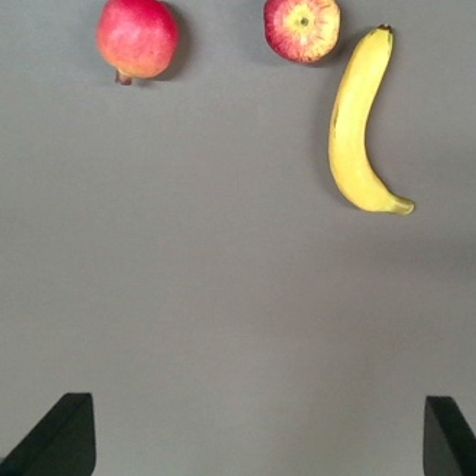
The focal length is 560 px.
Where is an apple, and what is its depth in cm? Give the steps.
Pixel: (300, 12)
Edges: (264, 22), (339, 22)
Size in pixels = 339 - 264 = 75 px
Real size ≈ 6.8 cm
Depth = focal length · real size / size in pixels = 560 · 6.8 / 75 = 50.8 cm
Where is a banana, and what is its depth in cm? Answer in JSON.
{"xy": [358, 181], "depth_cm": 56.8}
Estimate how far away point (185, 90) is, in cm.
58.7
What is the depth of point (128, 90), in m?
0.589
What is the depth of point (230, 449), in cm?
68.6
